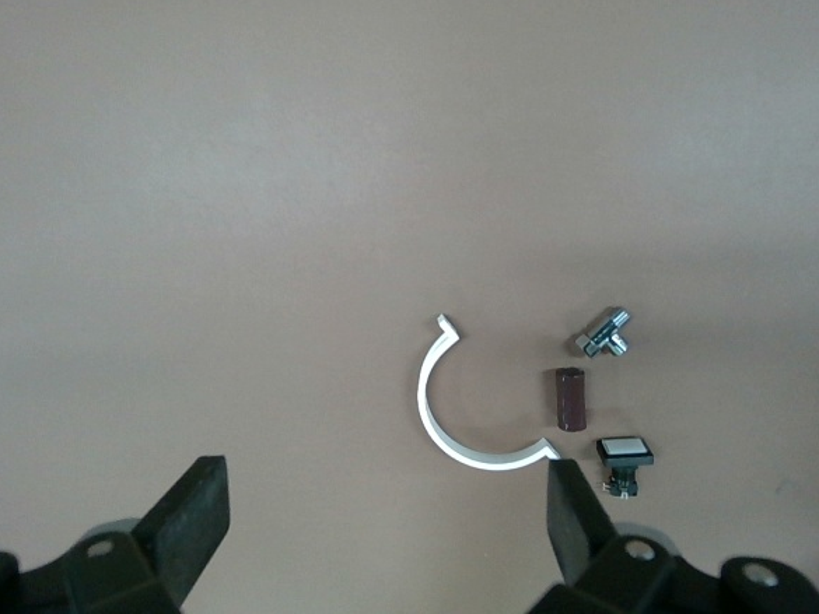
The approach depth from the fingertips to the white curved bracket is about 0.40m.
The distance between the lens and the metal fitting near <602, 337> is 0.55m.
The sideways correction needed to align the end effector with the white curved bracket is 0.08m right.
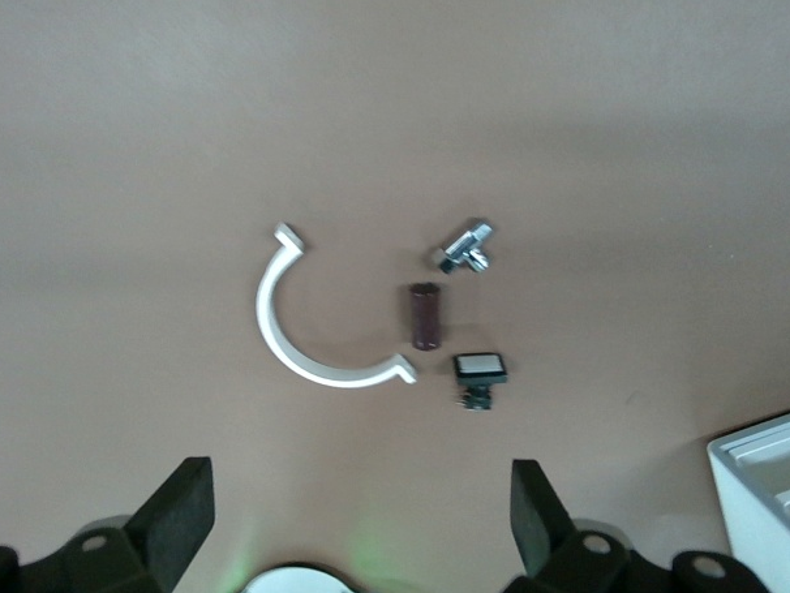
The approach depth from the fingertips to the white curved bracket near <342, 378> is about 0.35m.
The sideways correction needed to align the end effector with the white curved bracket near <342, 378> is 0.04m left.
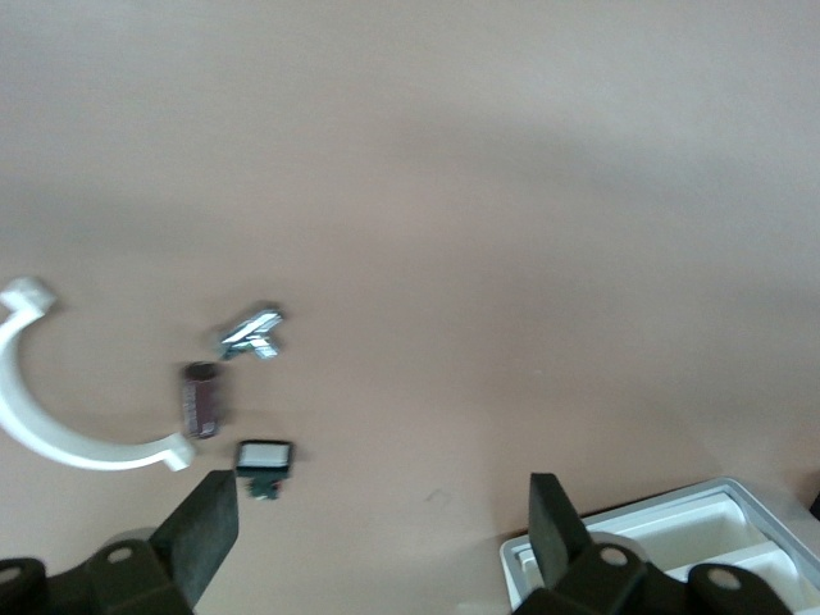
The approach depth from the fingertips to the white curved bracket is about 0.24m.
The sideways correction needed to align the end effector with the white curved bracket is 0.31m left.
